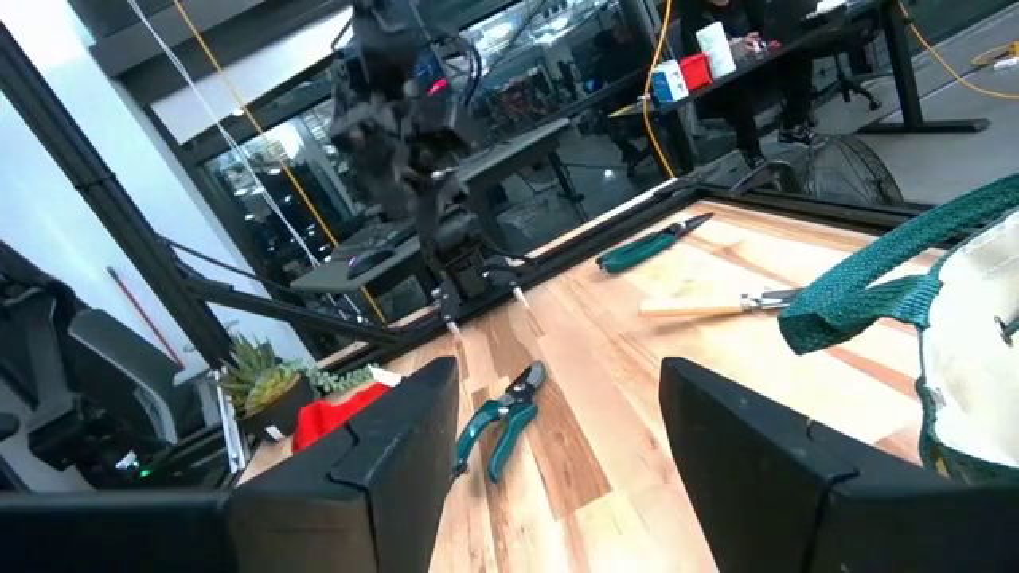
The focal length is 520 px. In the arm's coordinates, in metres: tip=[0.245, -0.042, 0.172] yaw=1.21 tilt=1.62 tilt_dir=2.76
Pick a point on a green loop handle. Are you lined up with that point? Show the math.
Green loop handle: at (833, 311)
Where the gripper would land if it went straight down: below the image
Gap right in the image ≈ 0.072 m
Gap up in the image ≈ 0.043 m
Image right, in the arm's axes = (cos(yaw), sin(yaw)) = (cos(1.21), sin(1.21)) = (0.353, 0.936)
Image up, in the arm's axes = (-sin(yaw), cos(yaw)) = (-0.936, 0.353)
Move = gap right * image right + gap up * image up = 0.072 * (0.353, 0.936) + 0.043 * (-0.936, 0.353) = (-0.015, 0.083) m
New position = tip + move = (0.245, -0.042) + (-0.015, 0.083) = (0.230, 0.041) m
Distance to move = sqrt((-0.015)^2 + 0.083^2) = 0.084 m
Lined up (within 0.02 m)? 0.084 >= 0.02, so no
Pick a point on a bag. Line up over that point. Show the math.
Bag: at (957, 301)
Where the gripper would land if it went straight down: below the image
Gap right in the image ≈ 0.097 m
Gap up in the image ≈ 0.031 m
Image right, in the arm's axes = (cos(yaw), sin(yaw)) = (cos(1.21), sin(1.21)) = (0.353, 0.936)
Image up, in the arm's axes = (-sin(yaw), cos(yaw)) = (-0.936, 0.353)
Move = gap right * image right + gap up * image up = 0.097 * (0.353, 0.936) + 0.031 * (-0.936, 0.353) = (0.005, 0.102) m
New position = tip + move = (0.245, -0.042) + (0.005, 0.102) = (0.250, 0.060) m
Distance to move = sqrt(0.005^2 + 0.102^2) = 0.102 m
Lined up to begin with (within 0.02 m)? 0.102 >= 0.02, so no
